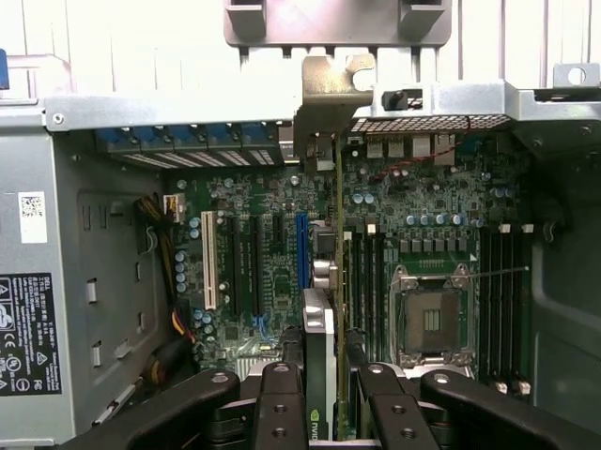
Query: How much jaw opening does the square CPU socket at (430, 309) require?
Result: 4.9 cm
